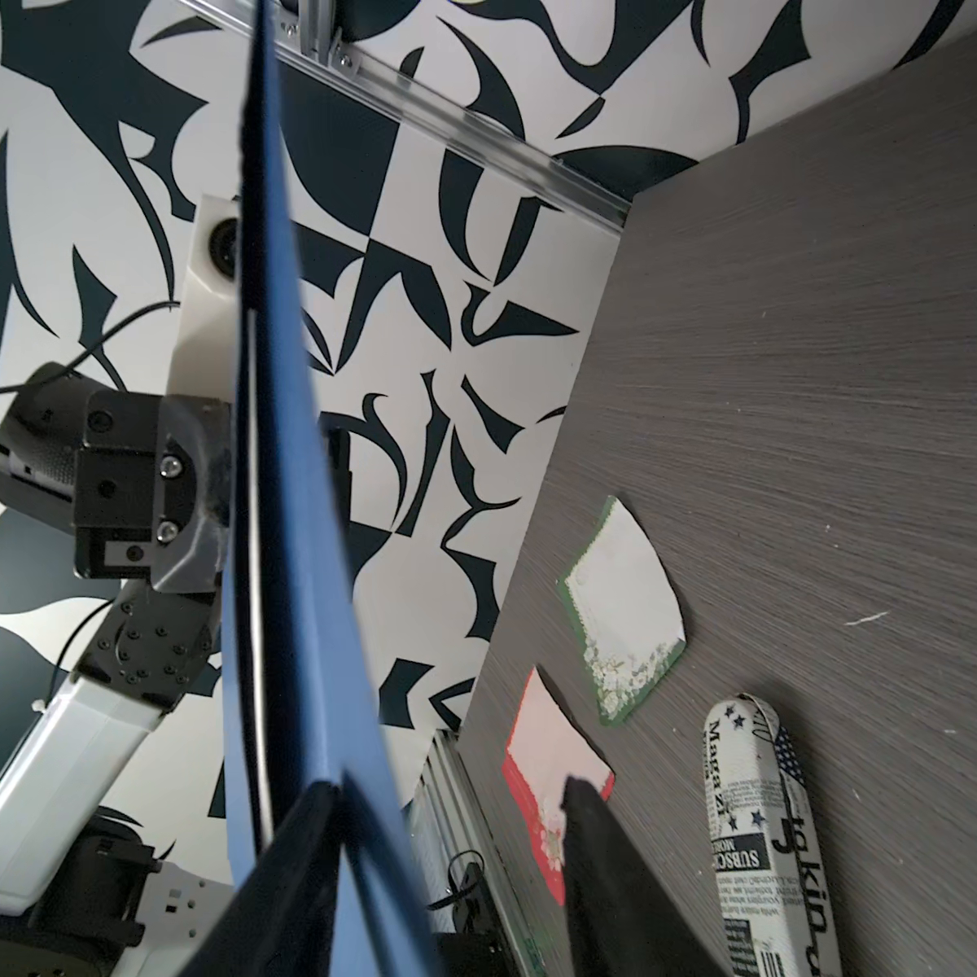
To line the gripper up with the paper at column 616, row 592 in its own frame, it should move 141 millimetres right and 215 millimetres down.
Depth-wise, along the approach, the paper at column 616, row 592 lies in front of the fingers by 354 millimetres.
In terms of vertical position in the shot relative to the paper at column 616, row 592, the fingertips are further down.
